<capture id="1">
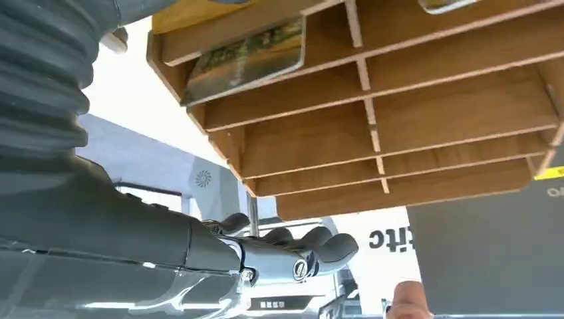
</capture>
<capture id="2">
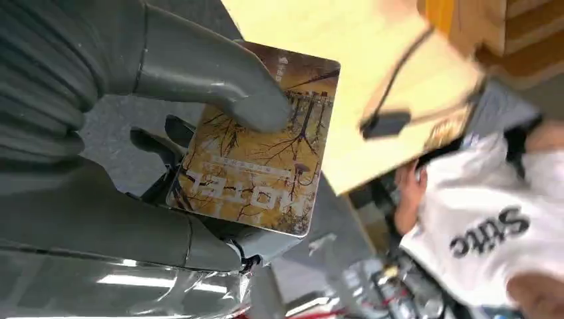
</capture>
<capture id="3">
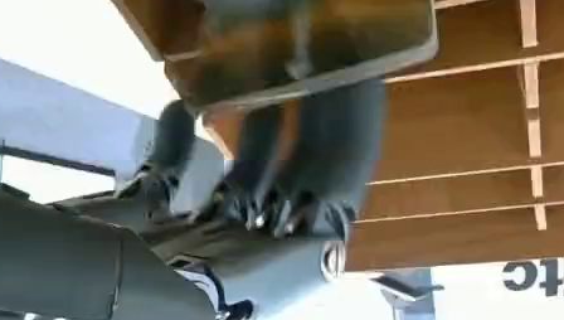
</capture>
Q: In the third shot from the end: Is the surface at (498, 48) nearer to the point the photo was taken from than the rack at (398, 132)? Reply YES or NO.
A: YES
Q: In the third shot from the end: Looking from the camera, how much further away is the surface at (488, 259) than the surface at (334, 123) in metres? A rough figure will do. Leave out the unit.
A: 0.11
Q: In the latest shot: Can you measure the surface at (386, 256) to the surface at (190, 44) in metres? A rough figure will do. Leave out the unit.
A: 0.14
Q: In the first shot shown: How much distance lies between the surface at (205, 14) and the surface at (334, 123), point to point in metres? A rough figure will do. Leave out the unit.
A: 0.11
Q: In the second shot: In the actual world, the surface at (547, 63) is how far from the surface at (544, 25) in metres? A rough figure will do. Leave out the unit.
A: 0.03
